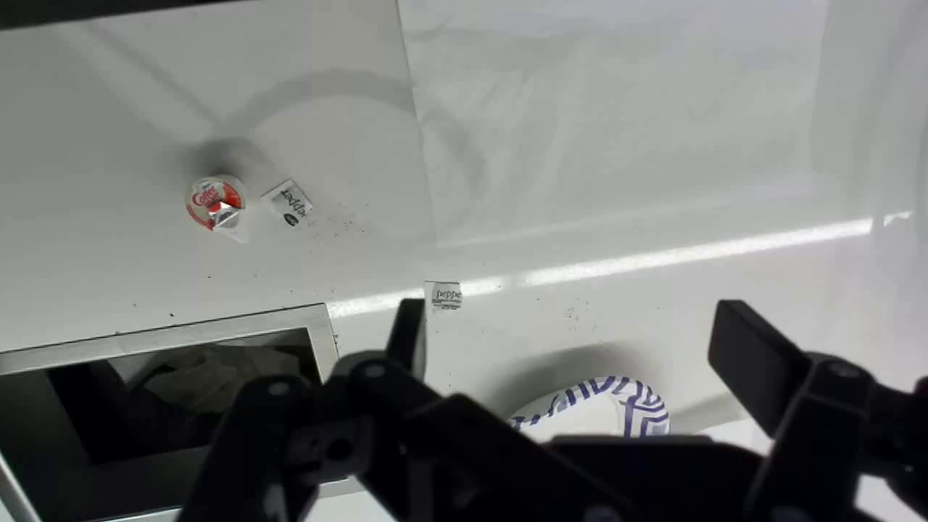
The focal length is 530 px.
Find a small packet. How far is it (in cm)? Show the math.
Position in the image: (285, 200)
Edge pixels: (275, 188), (306, 226)
Apparent size = √((306 − 275)² + (226 − 188)²) = 49 px
Real size ≈ 3.2 cm
Depth = focal length × real size ÷ apparent size = 530 × 3.2 ÷ 49 = 34.6 cm
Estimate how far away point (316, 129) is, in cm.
35.0
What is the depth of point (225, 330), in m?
0.40
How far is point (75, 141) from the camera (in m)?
0.34
